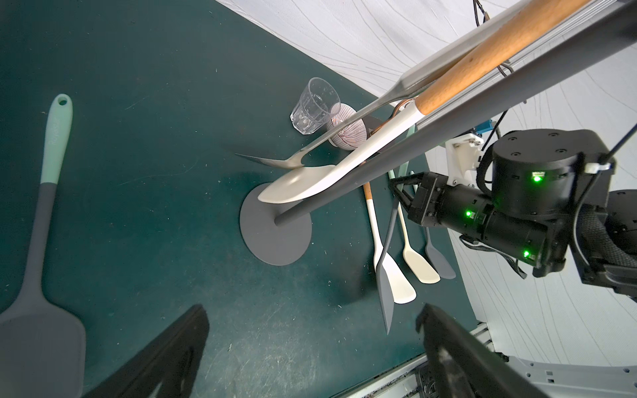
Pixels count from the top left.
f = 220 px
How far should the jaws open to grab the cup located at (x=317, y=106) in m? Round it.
0.07 metres
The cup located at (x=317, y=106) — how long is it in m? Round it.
0.11 metres
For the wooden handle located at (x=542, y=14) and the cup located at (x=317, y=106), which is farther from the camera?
The cup
